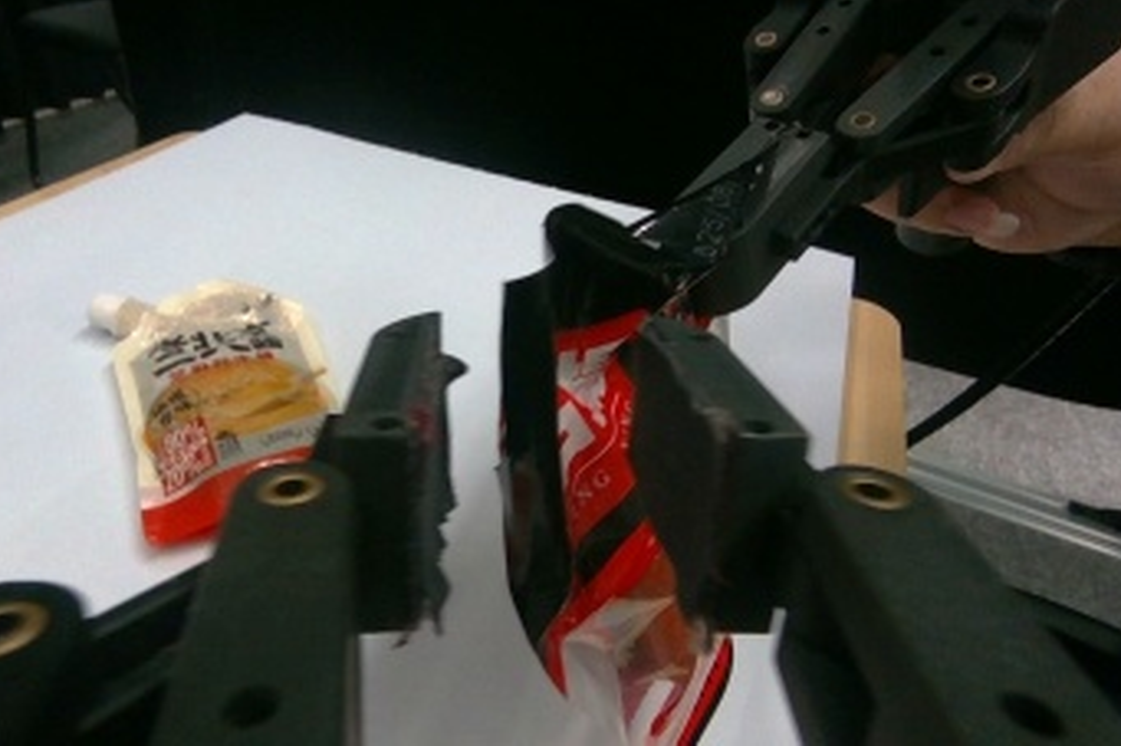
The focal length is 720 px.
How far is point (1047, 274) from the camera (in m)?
1.076
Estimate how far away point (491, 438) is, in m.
0.320
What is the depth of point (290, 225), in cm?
47.0
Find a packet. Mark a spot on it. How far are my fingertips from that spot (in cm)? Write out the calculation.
Where the fingertips would meet: pixel (534, 400), depth ~ 11.4 cm
Packet: pixel (218, 353), depth ~ 33.3 cm
Forward = object depth - fingertip depth = 33.3 - 11.4 = 21.9 cm
Right of the fingertips ~ -12.9 cm
Down from the fingertips ~ -0.7 cm
Distance = sqrt(forward**2 + right**2 + down**2) = sqrt(21.9**2 + (-12.9)**2 + (-0.7)**2) = 25.4 cm
